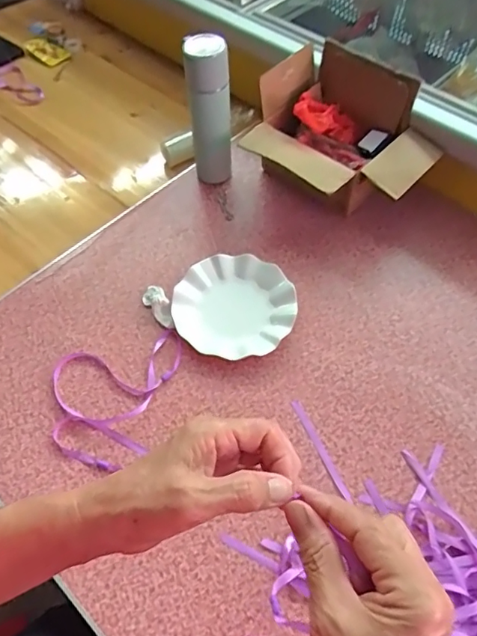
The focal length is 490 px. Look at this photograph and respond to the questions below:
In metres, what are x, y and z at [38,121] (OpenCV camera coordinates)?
(-0.440, -0.432, 1.078)

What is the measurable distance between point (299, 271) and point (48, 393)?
0.424 metres

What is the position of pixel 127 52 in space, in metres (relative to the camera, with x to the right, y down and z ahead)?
(-0.260, -0.624, 1.149)

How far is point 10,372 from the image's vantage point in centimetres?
71.1

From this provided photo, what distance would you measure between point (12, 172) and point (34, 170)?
0.041m

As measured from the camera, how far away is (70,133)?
107.7 cm

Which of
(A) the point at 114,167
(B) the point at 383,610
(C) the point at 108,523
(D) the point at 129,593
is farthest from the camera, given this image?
(A) the point at 114,167

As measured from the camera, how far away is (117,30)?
3.885 feet

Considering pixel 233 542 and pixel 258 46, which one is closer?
pixel 233 542

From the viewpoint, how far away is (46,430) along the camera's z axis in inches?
25.96

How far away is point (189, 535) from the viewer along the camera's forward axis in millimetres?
588

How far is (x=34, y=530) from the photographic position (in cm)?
28.6

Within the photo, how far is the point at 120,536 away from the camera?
0.281m

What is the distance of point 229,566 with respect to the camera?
22.35 inches

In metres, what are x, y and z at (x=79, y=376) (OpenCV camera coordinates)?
(-0.229, 0.084, 0.704)

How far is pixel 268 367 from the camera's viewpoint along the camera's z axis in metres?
0.706

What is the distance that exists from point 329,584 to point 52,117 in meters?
1.109

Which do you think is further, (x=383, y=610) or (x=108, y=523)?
(x=108, y=523)

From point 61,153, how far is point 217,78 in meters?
0.494

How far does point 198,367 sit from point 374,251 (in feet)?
1.160

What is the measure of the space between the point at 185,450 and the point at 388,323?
52.0 centimetres

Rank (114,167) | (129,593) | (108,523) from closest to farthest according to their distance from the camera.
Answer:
(108,523)
(129,593)
(114,167)
